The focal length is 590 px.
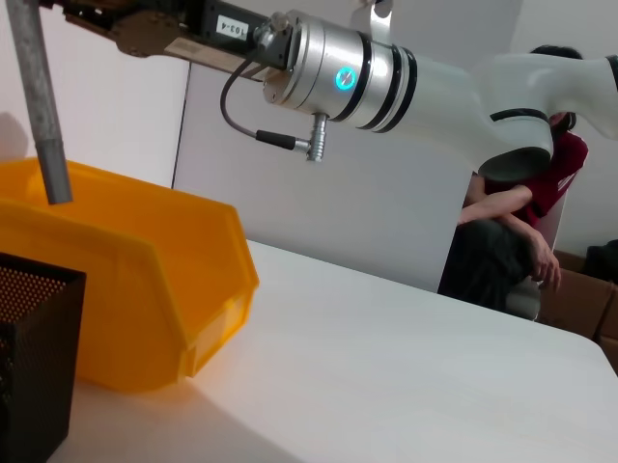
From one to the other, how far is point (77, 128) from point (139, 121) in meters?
0.129

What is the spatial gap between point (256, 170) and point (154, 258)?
474 mm

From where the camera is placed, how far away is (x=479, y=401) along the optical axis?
0.517m

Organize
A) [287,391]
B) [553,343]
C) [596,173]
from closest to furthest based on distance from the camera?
[287,391] < [553,343] < [596,173]

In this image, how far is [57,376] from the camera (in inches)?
13.06

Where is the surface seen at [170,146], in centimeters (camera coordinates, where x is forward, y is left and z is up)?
(82.5, 18.5, 12.4)

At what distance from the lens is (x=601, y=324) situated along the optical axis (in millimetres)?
2517

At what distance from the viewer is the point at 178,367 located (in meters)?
0.386

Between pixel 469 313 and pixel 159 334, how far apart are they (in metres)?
0.448

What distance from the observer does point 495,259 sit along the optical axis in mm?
1794

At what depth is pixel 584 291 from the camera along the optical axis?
249.8 cm

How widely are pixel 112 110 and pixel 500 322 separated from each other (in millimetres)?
513

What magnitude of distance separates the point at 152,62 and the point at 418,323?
0.437 m

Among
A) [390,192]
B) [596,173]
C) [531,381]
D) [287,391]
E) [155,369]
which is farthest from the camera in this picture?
[596,173]

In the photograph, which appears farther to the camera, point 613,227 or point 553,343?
point 613,227

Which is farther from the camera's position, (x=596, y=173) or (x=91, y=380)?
(x=596, y=173)

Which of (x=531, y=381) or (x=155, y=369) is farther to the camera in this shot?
(x=531, y=381)

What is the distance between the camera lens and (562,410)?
53.3 centimetres

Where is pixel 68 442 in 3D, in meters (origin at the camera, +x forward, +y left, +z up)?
(0.364, 0.143, -0.128)

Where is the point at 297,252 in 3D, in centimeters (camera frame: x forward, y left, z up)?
(84.5, 0.7, -2.6)

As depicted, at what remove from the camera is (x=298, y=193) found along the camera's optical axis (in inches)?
32.46

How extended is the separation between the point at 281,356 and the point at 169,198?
0.558 feet

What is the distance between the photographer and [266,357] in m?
0.515
